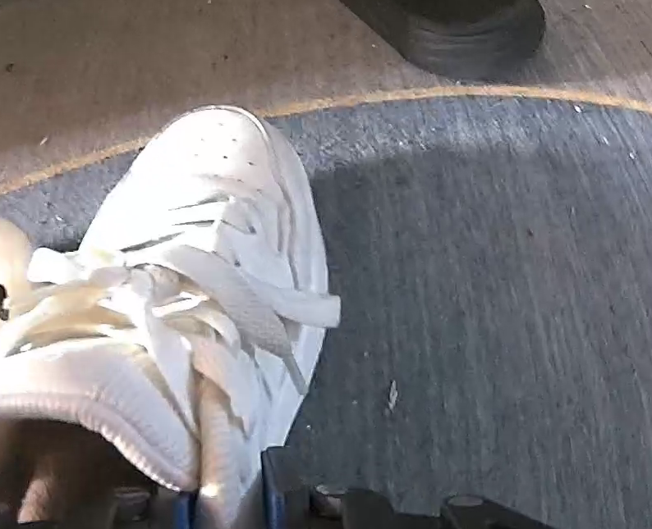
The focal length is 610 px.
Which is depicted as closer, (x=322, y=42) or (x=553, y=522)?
(x=553, y=522)

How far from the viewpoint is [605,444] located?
227 mm

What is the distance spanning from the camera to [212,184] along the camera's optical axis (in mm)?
211

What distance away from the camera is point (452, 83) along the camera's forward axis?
13.52 inches

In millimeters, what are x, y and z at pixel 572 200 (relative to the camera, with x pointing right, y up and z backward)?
(125, 34, -293)

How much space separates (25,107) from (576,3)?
0.39 metres

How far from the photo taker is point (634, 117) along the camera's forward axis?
0.33 metres

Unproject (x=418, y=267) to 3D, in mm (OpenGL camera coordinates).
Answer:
(42, -1, -278)

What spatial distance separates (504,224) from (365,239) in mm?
68

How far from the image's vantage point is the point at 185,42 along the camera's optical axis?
1.268 feet

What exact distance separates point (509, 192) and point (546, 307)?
0.214ft

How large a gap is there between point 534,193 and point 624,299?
0.07 m

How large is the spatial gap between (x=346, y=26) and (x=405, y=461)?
0.904 feet

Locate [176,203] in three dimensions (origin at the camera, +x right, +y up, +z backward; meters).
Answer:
(-0.048, 0.020, -0.195)

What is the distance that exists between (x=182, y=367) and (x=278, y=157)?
5.51 inches

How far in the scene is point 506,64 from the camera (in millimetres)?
329

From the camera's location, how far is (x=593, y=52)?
14.09 inches

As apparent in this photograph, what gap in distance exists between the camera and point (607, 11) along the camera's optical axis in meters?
0.39

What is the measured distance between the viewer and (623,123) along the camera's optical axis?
1.056 ft

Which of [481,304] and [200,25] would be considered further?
[200,25]

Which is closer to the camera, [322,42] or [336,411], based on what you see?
[336,411]
